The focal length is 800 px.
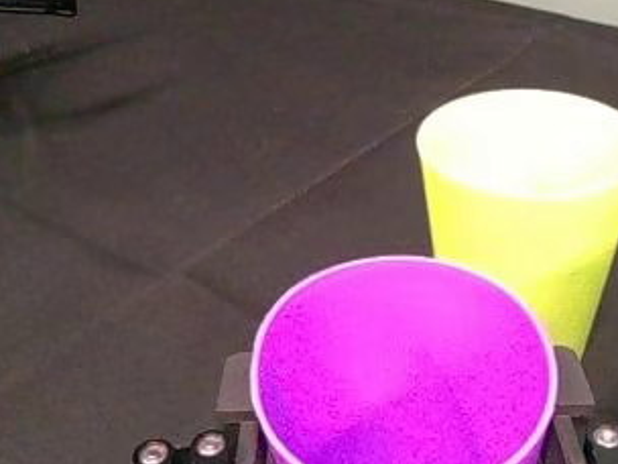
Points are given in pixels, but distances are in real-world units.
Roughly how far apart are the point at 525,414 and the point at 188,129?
287mm

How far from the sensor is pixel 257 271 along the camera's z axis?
317 mm

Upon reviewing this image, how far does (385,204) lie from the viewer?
0.349 metres

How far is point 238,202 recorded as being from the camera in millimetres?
360

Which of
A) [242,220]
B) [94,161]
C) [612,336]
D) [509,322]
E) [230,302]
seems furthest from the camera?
[94,161]

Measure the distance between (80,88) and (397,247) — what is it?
0.807ft

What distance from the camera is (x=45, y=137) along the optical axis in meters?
0.428

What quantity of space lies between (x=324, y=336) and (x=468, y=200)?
0.053 m

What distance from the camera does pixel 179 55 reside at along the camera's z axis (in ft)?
1.665

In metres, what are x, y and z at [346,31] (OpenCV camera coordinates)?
(0.025, -0.131, 0.521)

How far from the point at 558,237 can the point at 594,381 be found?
0.075 metres

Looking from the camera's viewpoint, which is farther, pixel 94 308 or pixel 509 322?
pixel 94 308

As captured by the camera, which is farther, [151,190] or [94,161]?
[94,161]

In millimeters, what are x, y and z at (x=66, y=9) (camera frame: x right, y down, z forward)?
(-111, -103, 372)

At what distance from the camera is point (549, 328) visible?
22.8cm

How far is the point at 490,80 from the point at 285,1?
7.72 inches

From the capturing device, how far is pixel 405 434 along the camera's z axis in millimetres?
207

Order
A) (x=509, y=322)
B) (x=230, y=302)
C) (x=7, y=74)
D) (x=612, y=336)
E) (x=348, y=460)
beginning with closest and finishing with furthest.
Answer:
1. (x=509, y=322)
2. (x=348, y=460)
3. (x=612, y=336)
4. (x=230, y=302)
5. (x=7, y=74)

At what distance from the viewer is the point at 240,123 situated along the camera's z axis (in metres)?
0.425

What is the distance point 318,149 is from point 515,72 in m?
0.137

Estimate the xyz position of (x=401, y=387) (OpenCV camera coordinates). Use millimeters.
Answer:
(23, 39, 201)

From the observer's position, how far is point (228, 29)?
53.9cm
